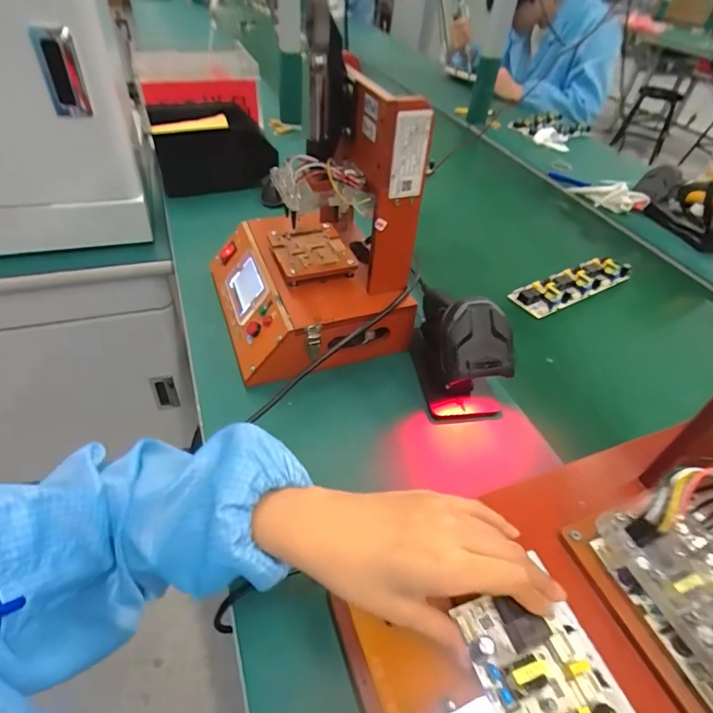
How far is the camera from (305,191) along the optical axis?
48.8 centimetres

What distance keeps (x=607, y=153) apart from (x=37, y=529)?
1556mm

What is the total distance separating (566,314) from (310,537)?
1.865ft

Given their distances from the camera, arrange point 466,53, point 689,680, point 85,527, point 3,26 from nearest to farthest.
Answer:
point 689,680 → point 85,527 → point 3,26 → point 466,53

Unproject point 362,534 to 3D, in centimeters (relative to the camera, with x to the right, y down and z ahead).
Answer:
(0.3, 10.5, 26.7)

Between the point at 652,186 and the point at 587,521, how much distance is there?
921 millimetres

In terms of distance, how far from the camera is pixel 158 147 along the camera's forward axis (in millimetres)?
768

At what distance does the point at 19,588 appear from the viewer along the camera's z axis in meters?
0.257

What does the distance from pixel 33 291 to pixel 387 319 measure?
635 millimetres

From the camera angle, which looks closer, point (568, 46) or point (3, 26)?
point (3, 26)

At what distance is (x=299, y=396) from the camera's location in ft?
1.723

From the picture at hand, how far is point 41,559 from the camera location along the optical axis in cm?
27.8

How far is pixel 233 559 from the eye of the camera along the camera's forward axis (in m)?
0.273

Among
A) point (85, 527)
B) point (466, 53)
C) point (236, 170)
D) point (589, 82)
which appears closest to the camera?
point (85, 527)

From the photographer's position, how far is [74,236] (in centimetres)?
76.4

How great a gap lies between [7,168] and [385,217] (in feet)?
1.991

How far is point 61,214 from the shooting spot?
2.428 ft

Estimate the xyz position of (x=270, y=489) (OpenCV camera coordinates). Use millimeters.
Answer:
(-58, 89, 304)

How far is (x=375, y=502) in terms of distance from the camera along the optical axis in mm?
287

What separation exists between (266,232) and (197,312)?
0.468 m

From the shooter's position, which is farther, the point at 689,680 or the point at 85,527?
the point at 85,527

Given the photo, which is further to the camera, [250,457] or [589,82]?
[589,82]

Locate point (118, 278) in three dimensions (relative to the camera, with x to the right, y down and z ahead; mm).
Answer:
(-422, -138, 801)
